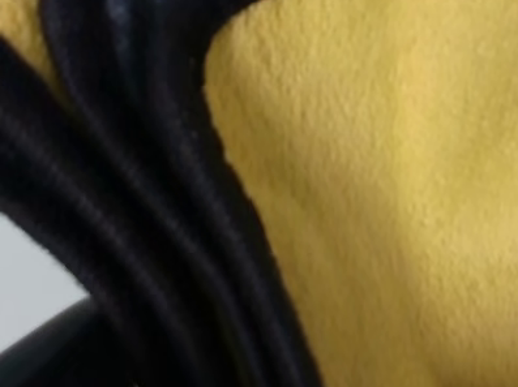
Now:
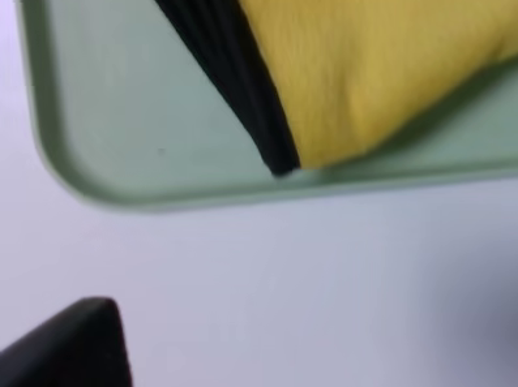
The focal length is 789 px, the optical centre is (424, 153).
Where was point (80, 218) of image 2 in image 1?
out of view
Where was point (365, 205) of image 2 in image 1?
out of view
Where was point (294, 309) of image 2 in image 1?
out of view
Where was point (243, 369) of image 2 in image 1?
out of view
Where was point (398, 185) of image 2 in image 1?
out of view
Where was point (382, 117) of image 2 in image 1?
out of view
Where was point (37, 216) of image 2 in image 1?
out of view
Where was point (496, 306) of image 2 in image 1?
out of view
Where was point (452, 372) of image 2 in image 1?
out of view
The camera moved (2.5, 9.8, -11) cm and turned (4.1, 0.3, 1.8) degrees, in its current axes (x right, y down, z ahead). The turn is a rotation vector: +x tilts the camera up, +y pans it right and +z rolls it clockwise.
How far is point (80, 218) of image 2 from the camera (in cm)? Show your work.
In image 1: out of view, so can't triangulate
Depth by eye: about 31.1 cm
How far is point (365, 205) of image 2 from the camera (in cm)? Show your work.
In image 1: out of view, so can't triangulate
Depth by eye: about 31.8 cm
